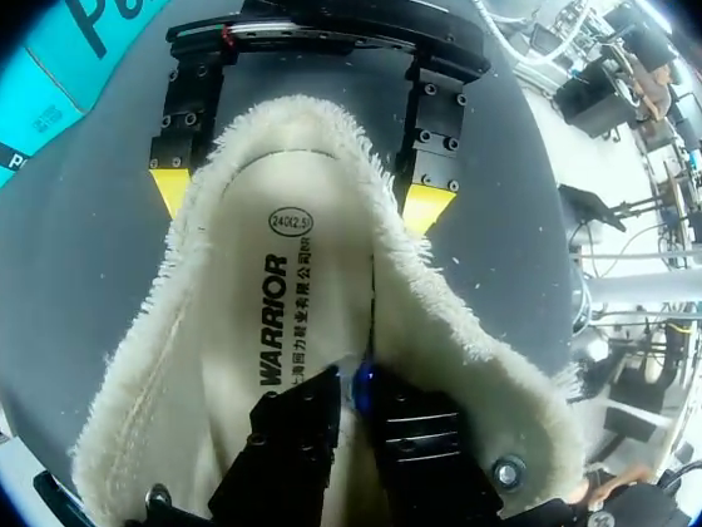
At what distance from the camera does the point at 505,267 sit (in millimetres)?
138

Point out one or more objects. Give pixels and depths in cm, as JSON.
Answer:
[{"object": "insole", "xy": [283, 306], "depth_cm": 10.3}]

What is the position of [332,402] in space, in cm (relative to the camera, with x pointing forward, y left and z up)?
(8.4, 0.7, -4.9)

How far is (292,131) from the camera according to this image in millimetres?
96

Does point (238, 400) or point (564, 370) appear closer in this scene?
point (238, 400)

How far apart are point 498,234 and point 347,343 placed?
10.8cm

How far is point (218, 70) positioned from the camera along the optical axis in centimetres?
7.6

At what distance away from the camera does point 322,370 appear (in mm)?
103

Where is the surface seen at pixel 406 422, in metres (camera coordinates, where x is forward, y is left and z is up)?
(0.066, -0.016, -0.046)

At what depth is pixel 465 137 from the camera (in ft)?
0.478

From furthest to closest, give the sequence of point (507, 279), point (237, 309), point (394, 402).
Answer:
point (507, 279) > point (237, 309) > point (394, 402)

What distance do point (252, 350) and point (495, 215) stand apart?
0.489 ft

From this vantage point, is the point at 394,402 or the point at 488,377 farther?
the point at 394,402

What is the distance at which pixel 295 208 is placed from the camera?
0.107m

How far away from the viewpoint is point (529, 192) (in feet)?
0.491

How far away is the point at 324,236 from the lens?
0.109 meters

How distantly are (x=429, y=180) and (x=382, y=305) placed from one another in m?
0.050

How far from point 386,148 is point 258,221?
7.9 centimetres
